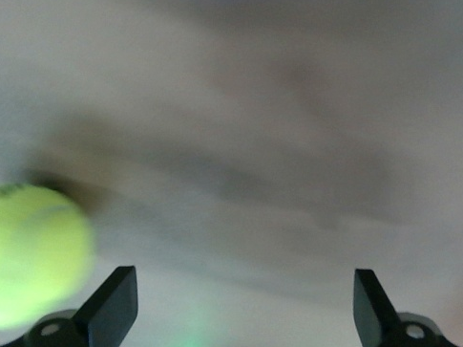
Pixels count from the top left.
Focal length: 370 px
**Question:** Would the jaws have to travel up or down in the wrist-cam image to be aimed directly at the tennis ball at (28, 234)?
**Answer:** Nudge it up.

**Question:** What direction, left or right, puts the gripper in line with the tennis ball at (28, 234)?
**Answer:** Easy: left.

